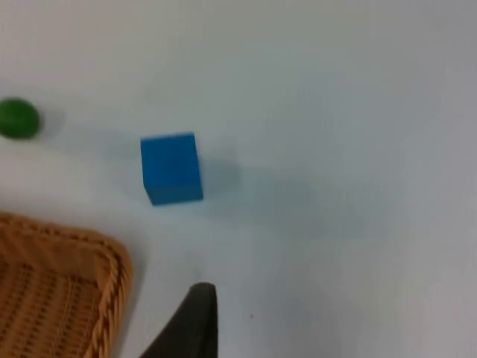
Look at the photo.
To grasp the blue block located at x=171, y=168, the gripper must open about 49 mm.
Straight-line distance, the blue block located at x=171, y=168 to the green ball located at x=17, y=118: 161 mm.
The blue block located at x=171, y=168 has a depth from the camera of 397 mm.
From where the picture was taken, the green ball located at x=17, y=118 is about 433 mm away.
